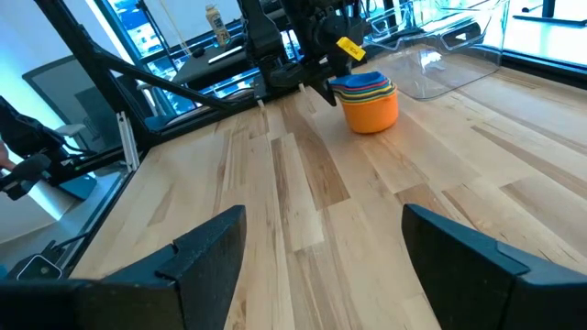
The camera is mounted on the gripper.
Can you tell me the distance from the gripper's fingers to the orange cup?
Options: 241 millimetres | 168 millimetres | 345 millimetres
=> 345 millimetres
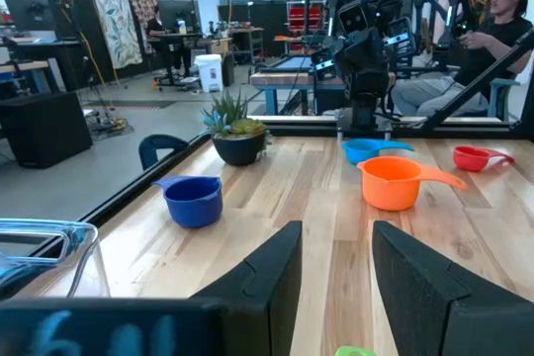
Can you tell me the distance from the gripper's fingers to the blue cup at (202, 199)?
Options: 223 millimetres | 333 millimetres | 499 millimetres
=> 333 millimetres
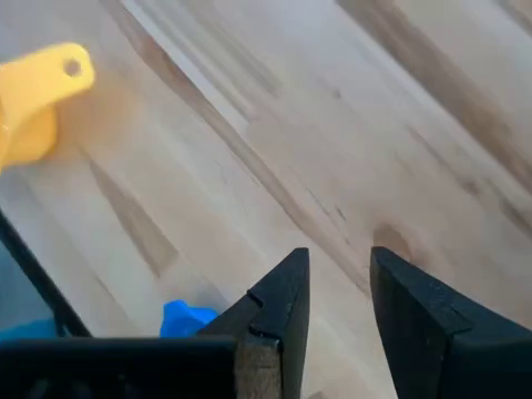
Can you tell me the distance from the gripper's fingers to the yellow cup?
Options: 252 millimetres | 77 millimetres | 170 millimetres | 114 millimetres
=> 252 millimetres
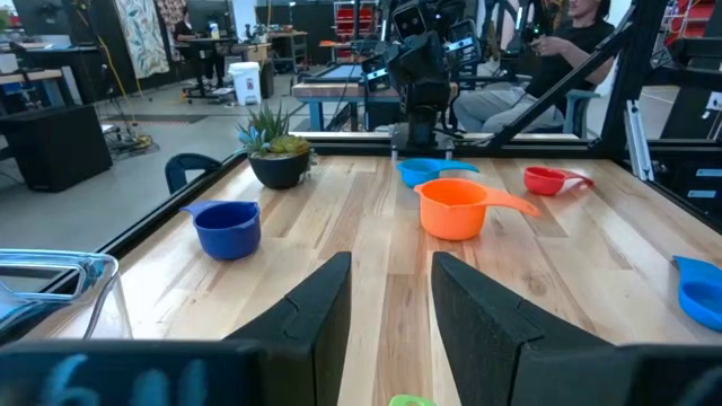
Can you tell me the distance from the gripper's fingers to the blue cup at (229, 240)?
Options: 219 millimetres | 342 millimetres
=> 342 millimetres
